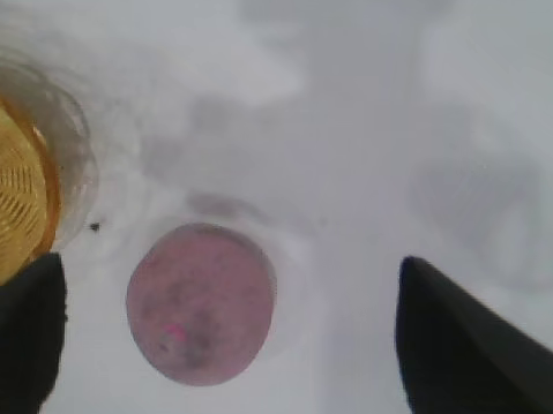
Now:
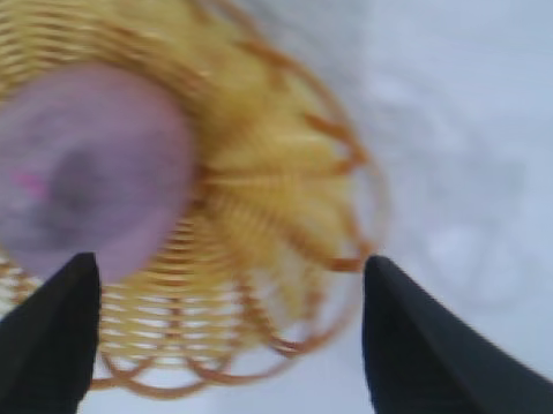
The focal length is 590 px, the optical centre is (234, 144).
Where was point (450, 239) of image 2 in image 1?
[179, 163]
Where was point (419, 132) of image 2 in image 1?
[128, 96]
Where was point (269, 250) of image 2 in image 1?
[36, 205]
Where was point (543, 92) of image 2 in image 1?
[192, 41]
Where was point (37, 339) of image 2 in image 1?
on the gripper
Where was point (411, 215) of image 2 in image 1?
[147, 155]
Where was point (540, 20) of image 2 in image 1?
out of view
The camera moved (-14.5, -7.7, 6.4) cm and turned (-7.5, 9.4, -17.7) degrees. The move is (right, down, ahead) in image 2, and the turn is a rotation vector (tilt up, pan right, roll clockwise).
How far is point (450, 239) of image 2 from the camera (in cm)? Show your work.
In image 1: (179, 163)
Lens distortion: small
Without the rotation = (179, 163) rotated by (7.5, -9.4, 17.7) degrees = (88, 52)
Shift in x = 88 - 450 = -362 px
Pixels from centre = 88 - 234 = -146 px
Depth = (focal length * move right - pixels from centre * move ahead) / shift = (590 * (-14.5) - (-146) * 6.4) / (-362) = (-8555 - (-934.4)) / (-362) = -7620.6 / (-362) = 21.1 cm
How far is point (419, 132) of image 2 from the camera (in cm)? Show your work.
In image 1: (128, 96)
Lens distortion: small
Without the rotation = (128, 96) rotated by (7.5, -9.4, 17.7) degrees = (55, -34)
Shift in x = 55 - 419 = -364 px
Pixels from centre = 55 - 234 = -179 px
Depth = (focal length * move right - pixels from centre * move ahead) / shift = (590 * (-14.5) - (-179) * 6.4) / (-364) = (-8555 - (-1145.6)) / (-364) = -7409.4 / (-364) = 20.4 cm
